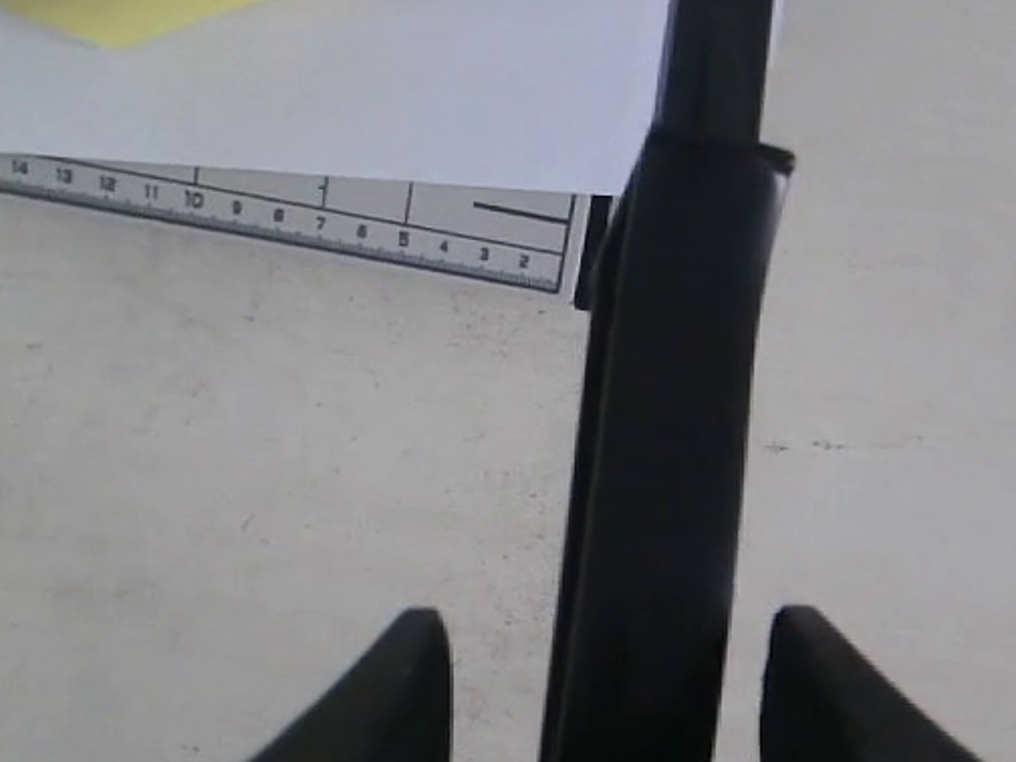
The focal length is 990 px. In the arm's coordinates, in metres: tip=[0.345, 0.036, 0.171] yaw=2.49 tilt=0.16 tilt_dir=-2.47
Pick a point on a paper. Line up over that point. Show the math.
Paper: pixel (115, 11)
Going straight down, the gripper lands at: (612, 677)
Gap right in the picture ~ -0.102 m
Gap up in the picture ~ 0.094 m
Picture right, in the arm's axes = (cos(yaw), sin(yaw)) = (cos(2.49), sin(2.49)) = (-0.795, 0.606)
Picture up, in the arm's axes = (-sin(yaw), cos(yaw)) = (-0.606, -0.795)
Move = gap right * picture right + gap up * picture up = -0.102 * (-0.795, 0.606) + 0.094 * (-0.606, -0.795) = (0.024, -0.137) m
Goal = tip + move = (0.345, 0.036) + (0.024, -0.137) = (0.369, -0.101) m
Distance to move = sqrt(0.024**2 + (-0.137)**2) = 0.139 m
Already lined up (within 0.02 m)? 0.139 >= 0.02, so no
